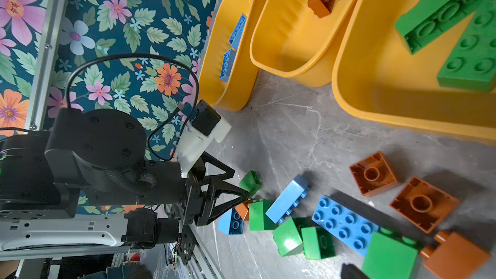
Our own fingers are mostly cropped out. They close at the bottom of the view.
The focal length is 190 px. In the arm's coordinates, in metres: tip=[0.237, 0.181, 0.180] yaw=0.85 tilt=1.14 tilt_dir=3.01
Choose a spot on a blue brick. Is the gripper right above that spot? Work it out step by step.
Blue brick: at (350, 227)
Spot straight below the gripper: (361, 260)
Error right in the image ≈ -0.005 m
Error up in the image ≈ 0.029 m
Image right, in the arm's axes = (cos(yaw), sin(yaw)) = (cos(0.85), sin(0.85)) = (0.660, 0.751)
Image up, in the arm's axes = (-sin(yaw), cos(yaw)) = (-0.751, 0.660)
Move = error right * image right + error up * image up = -0.005 * (0.660, 0.751) + 0.029 * (-0.751, 0.660) = (-0.025, 0.015) m
New position = tip + move = (0.237, 0.181) + (-0.025, 0.015) = (0.212, 0.196) m
Length of the move = sqrt((-0.025)^2 + 0.015^2) = 0.029 m
Lined up (within 0.02 m)? 0.029 >= 0.02, so no
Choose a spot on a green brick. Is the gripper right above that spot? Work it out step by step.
Green brick: at (392, 253)
Spot straight below the gripper: (361, 260)
Error right in the image ≈ 0.028 m
Error up in the image ≈ 0.006 m
Image right, in the arm's axes = (cos(yaw), sin(yaw)) = (cos(0.85), sin(0.85)) = (0.660, 0.751)
Image up, in the arm's axes = (-sin(yaw), cos(yaw)) = (-0.751, 0.660)
Move = error right * image right + error up * image up = 0.028 * (0.660, 0.751) + 0.006 * (-0.751, 0.660) = (0.014, 0.025) m
New position = tip + move = (0.237, 0.181) + (0.014, 0.025) = (0.251, 0.206) m
Length of the move = sqrt(0.014^2 + 0.025^2) = 0.029 m
Lined up (within 0.02 m)? 0.029 >= 0.02, so no
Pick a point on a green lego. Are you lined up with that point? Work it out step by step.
Green lego: at (434, 16)
Spot straight below the gripper: (361, 260)
Error right in the image ≈ 0.108 m
Error up in the image ≈ 0.188 m
Image right, in the arm's axes = (cos(yaw), sin(yaw)) = (cos(0.85), sin(0.85)) = (0.660, 0.751)
Image up, in the arm's axes = (-sin(yaw), cos(yaw)) = (-0.751, 0.660)
Move = error right * image right + error up * image up = 0.108 * (0.660, 0.751) + 0.188 * (-0.751, 0.660) = (-0.070, 0.205) m
New position = tip + move = (0.237, 0.181) + (-0.070, 0.205) = (0.167, 0.386) m
Length of the move = sqrt((-0.070)^2 + 0.205^2) = 0.217 m
Lined up (within 0.02 m)? 0.217 >= 0.02, so no
